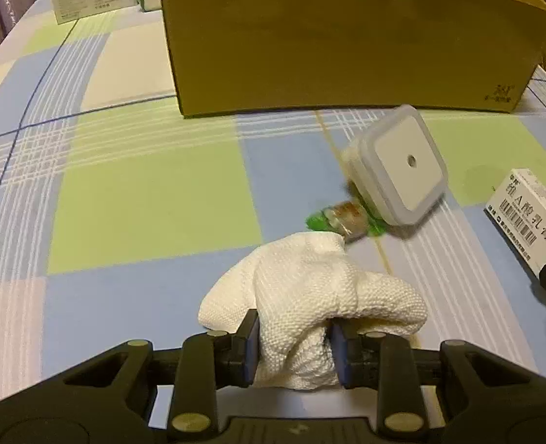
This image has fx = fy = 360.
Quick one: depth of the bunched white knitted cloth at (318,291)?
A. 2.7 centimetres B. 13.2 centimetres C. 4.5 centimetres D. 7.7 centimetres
B
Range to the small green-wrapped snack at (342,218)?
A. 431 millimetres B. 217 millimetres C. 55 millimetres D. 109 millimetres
B
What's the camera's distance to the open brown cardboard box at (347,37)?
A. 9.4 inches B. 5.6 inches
A
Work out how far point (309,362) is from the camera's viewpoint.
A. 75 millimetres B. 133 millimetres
B
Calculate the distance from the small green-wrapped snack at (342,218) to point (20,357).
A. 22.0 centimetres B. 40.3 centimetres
A
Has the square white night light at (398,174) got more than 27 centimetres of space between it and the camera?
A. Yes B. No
B
